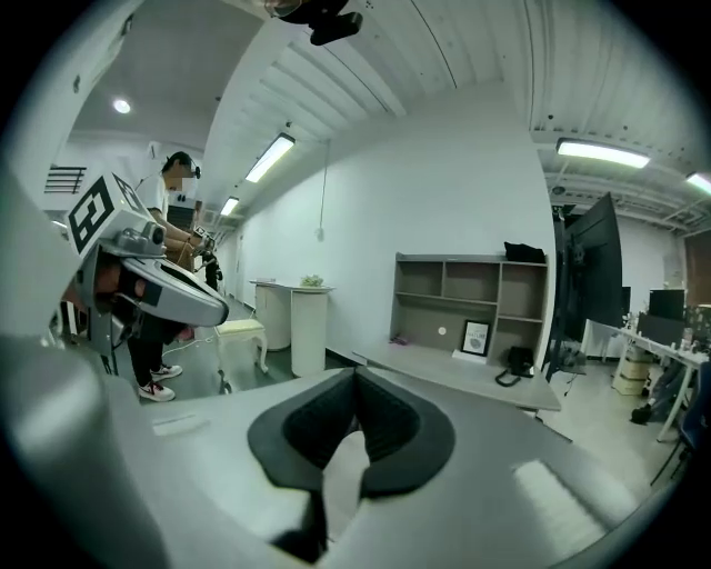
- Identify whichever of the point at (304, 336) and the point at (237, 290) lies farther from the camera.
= point at (237, 290)
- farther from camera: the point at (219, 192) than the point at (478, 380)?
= yes
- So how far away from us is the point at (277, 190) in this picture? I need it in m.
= 2.63
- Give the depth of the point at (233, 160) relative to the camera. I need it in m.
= 1.96
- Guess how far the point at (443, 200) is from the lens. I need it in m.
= 0.98
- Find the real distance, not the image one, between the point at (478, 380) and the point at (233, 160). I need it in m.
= 3.73
